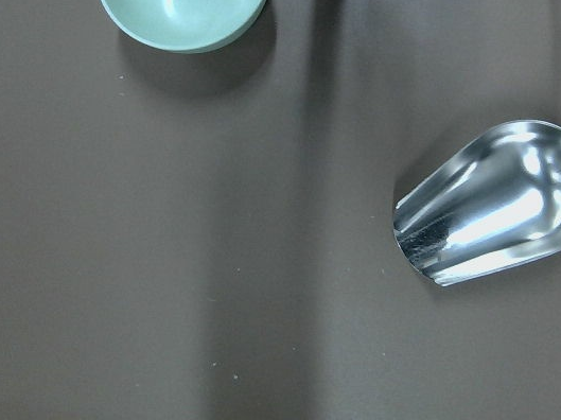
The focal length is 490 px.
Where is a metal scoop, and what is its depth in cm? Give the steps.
Location: (515, 196)
Endpoints: (511, 122), (551, 254)
Size in the image = √((551 - 511)² + (254 - 122)²) = 138 px
Physical size ≈ 9.9 cm
Depth = focal length · physical size / size in the image = 490 · 9.9 / 138 = 35.2 cm
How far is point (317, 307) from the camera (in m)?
0.388
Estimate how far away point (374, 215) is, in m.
0.391
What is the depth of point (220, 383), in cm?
38.7
